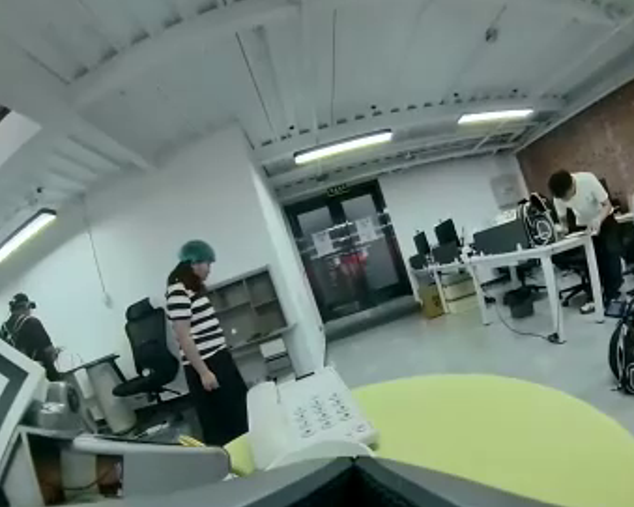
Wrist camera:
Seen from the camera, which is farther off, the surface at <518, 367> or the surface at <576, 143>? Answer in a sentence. Between the surface at <518, 367> and the surface at <576, 143>, the one lying at greater depth is the surface at <576, 143>.
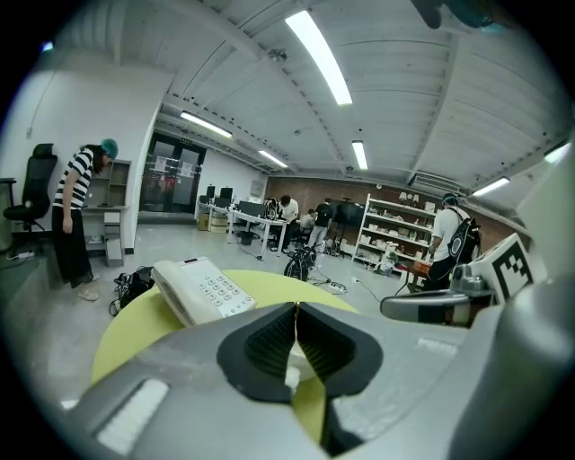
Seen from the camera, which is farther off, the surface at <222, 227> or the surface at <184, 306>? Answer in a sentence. Between the surface at <222, 227> and the surface at <184, 306>, the one lying at greater depth is the surface at <222, 227>.
